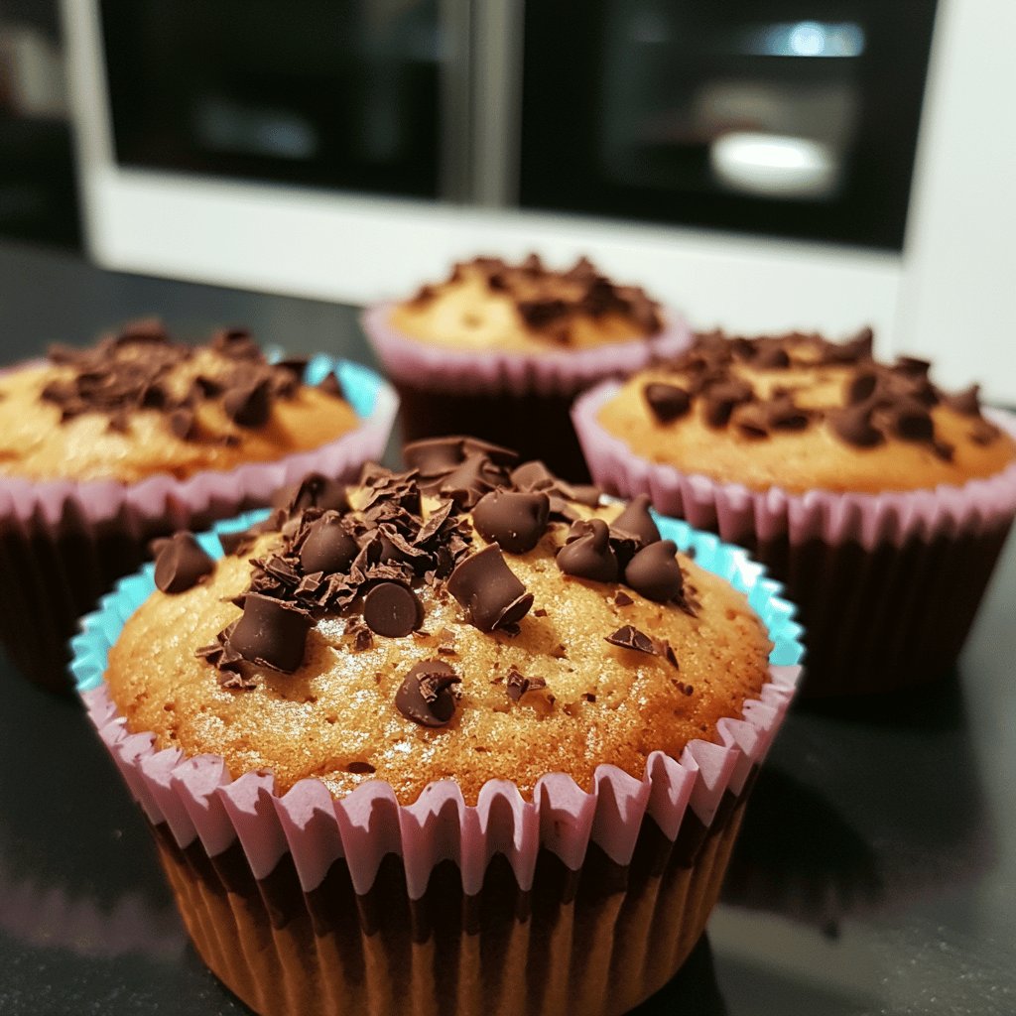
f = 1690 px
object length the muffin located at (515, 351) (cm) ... 6.2
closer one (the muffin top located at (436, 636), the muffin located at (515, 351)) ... muffin top
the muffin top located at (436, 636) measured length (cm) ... 7.5
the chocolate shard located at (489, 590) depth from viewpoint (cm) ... 19.2
